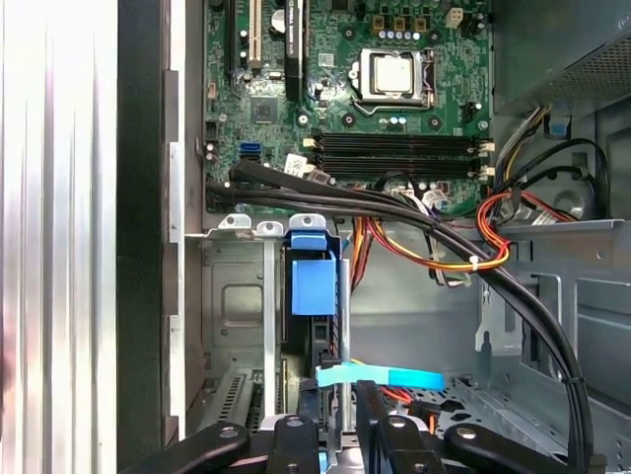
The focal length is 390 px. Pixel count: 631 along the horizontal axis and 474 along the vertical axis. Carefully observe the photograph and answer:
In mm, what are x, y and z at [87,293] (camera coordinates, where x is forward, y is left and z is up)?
(328, 194, -44)

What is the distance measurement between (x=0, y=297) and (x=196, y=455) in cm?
33.0

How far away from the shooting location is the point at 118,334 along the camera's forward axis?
163 mm

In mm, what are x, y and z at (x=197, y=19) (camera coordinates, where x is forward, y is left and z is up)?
(303, 93, 175)

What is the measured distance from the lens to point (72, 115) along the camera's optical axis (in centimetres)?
32.8

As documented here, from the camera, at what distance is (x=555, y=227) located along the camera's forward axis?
0.818 feet

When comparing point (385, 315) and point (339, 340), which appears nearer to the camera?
point (339, 340)

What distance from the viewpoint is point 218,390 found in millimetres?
285

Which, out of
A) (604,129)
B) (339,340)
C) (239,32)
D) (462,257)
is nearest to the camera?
(339,340)

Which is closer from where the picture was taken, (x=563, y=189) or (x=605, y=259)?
(x=605, y=259)

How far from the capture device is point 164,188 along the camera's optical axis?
16.6 cm

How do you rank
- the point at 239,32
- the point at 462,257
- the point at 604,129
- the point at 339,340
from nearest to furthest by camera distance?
the point at 339,340
the point at 462,257
the point at 239,32
the point at 604,129

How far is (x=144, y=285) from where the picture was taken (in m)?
0.163

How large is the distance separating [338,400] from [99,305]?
0.237 m

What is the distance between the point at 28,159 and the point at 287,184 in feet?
0.775

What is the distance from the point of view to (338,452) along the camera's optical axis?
0.647 ft

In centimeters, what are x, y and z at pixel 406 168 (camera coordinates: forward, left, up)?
(32.7, -7.6, 6.2)

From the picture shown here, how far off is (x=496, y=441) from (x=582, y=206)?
0.328m

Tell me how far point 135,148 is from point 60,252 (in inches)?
8.68

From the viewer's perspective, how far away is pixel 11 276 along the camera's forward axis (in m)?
0.323

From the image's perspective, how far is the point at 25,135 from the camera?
12.80 inches

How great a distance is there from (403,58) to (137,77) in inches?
9.47

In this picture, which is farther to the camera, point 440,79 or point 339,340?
point 440,79
